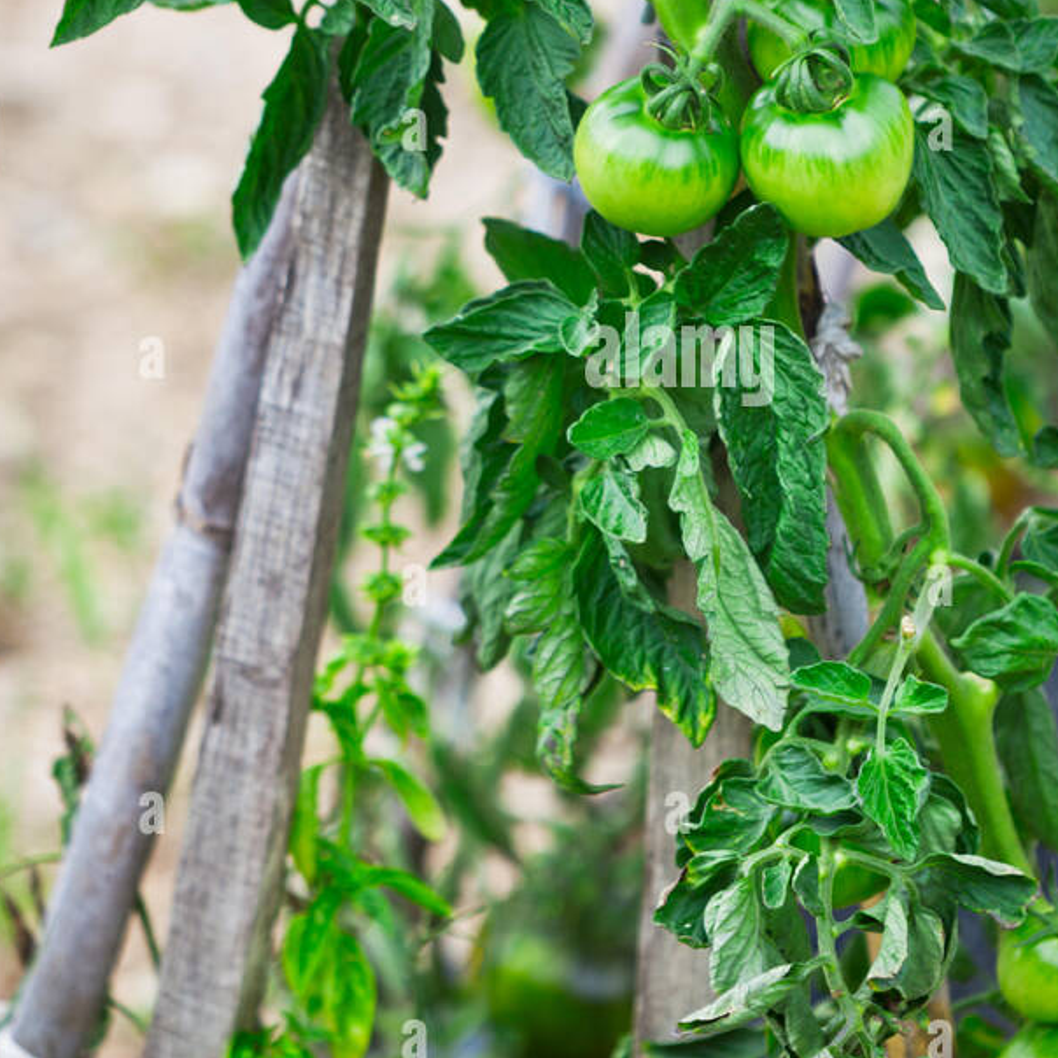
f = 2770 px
### Report the depth value at the wooden stake at 296,501. Give it in centimetres. Tell me briefly.
Somewhere near 99.5 centimetres.

### Check: the cluster of green tomato at 769,137 nearer than 35 centimetres to camera?
Nope

### How far off is the spot at pixel 549,584 from whoever took this picture, in centimetres? Tell me briefly.
89.4 centimetres, roughly.

### Give me the depth of the spot at pixel 528,479. Give it in centimetres. Tell me briefly.
89.8 centimetres, roughly.

